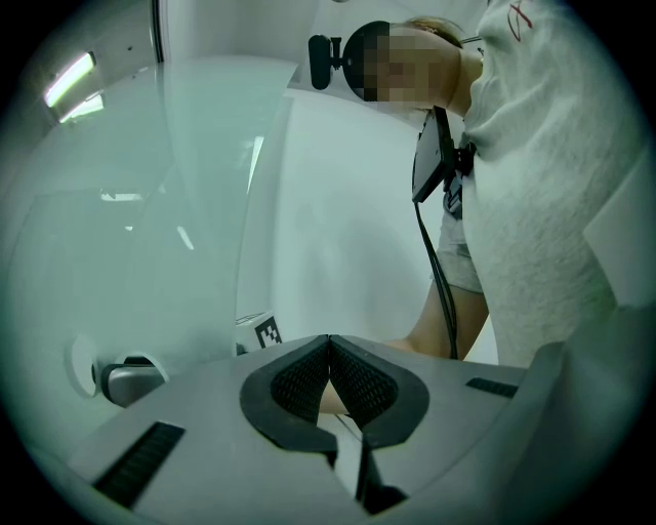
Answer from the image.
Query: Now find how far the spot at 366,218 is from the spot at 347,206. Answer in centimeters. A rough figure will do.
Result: approximately 8 cm
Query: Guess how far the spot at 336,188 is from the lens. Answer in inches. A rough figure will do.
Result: approximately 20 in
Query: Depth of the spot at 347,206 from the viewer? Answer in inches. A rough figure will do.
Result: approximately 20 in
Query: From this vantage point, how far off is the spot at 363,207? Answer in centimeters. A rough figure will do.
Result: approximately 51 cm
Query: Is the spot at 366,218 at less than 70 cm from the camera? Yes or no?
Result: yes
